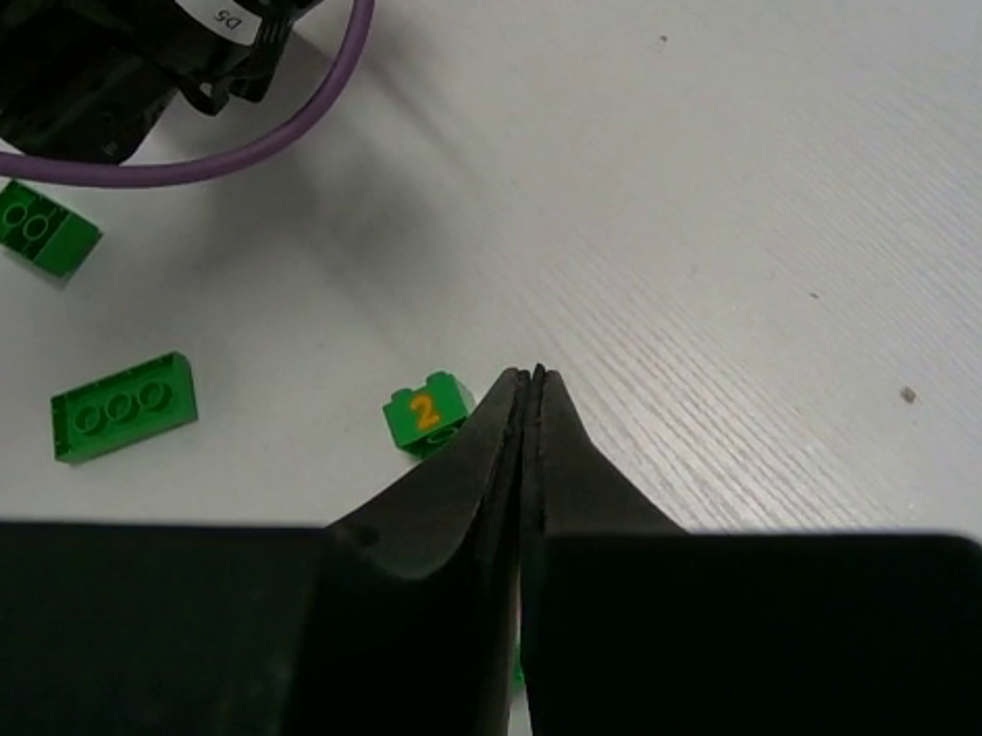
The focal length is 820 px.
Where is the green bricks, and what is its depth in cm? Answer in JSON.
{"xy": [123, 406], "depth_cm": 37.4}
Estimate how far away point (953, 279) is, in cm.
34.2
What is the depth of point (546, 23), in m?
0.424
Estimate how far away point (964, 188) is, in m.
0.356
